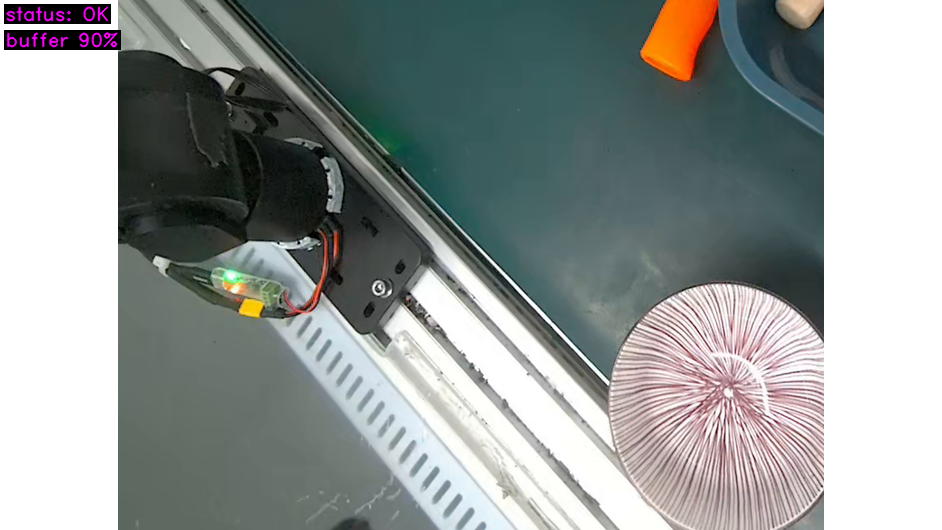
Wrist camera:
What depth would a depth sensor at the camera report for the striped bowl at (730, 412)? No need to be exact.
About 28 cm

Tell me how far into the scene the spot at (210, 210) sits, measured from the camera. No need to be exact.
About 33 cm

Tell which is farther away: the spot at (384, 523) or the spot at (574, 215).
The spot at (384, 523)

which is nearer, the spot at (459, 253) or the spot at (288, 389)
The spot at (459, 253)

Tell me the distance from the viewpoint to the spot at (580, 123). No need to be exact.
About 35 cm

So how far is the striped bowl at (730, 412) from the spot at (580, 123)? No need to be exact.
About 18 cm

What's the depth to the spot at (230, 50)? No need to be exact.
About 48 cm

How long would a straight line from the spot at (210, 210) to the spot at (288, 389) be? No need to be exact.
About 17 cm

